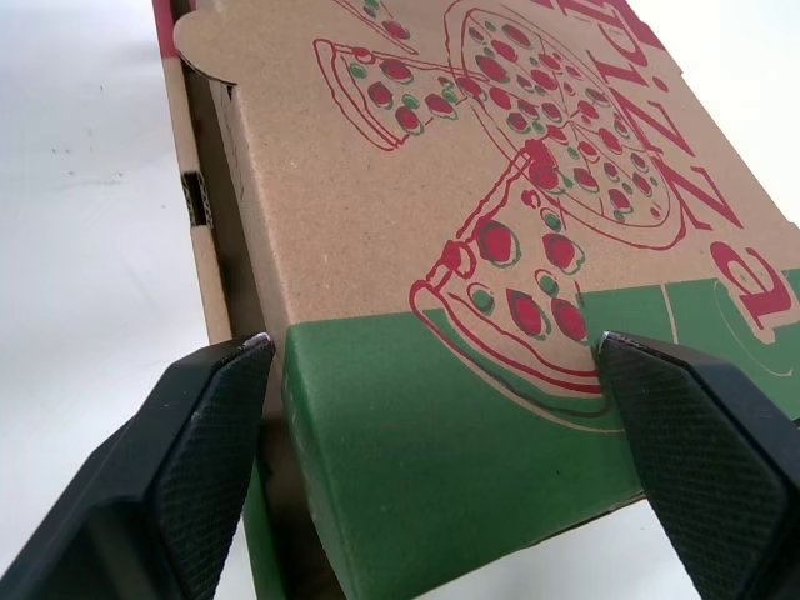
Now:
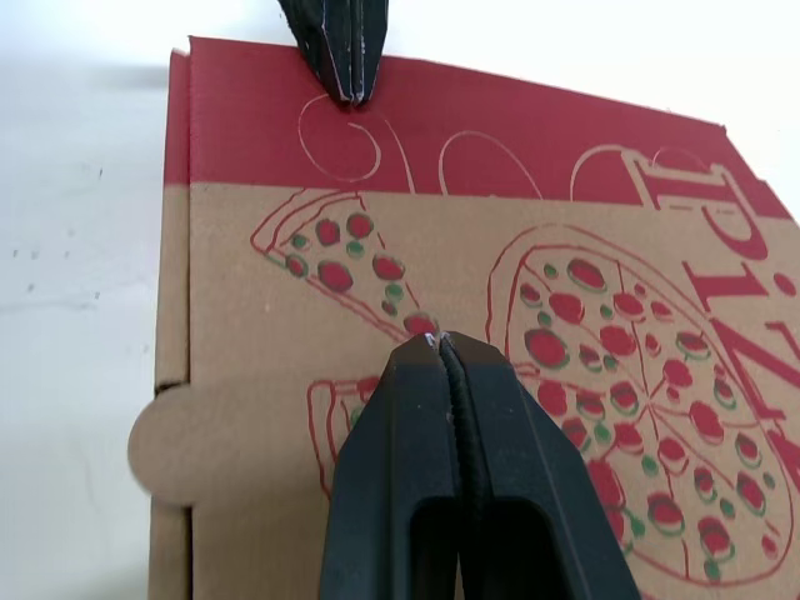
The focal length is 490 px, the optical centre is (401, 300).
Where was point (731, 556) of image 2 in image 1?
[631, 212]
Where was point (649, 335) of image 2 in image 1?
[566, 83]
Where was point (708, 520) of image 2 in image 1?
[615, 191]
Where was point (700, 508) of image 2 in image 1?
[609, 183]
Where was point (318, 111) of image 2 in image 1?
out of view
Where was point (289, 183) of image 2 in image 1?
out of view
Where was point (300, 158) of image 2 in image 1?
out of view
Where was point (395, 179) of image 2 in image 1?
out of view
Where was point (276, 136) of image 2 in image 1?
out of view
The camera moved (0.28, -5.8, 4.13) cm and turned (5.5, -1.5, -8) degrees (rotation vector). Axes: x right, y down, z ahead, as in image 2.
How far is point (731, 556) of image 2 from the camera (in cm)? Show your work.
Match in image 1: (631, 212)
Lens distortion: small
With the camera's turn undone = (631, 212) rotated by (-5.5, 1.5, 8) degrees = (651, 293)
Disparity in y = 293 - 556 = -263 px
Pixels from centre = 293 - 300 = -7 px
Depth = (focal length * move down - pixels from centre * move ahead) / disparity = (490 * (-5.8) - (-7) * 4.13) / (-263) = (-2842 - (-28.91)) / (-263) = -2813.09 / (-263) = 10.7 cm
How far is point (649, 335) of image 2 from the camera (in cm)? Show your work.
Match in image 1: (566, 83)
Lens distortion: small
With the camera's turn undone = (566, 83) rotated by (-5.5, 1.5, 8) degrees = (599, 160)
Disparity in y = 160 - 335 = -175 px
Pixels from centre = 160 - 300 = -140 px
Depth = (focal length * move down - pixels from centre * move ahead) / disparity = (490 * (-5.8) - (-140) * 4.13) / (-175) = (-2842 - (-578.2)) / (-175) = -2263.8 / (-175) = 12.9 cm
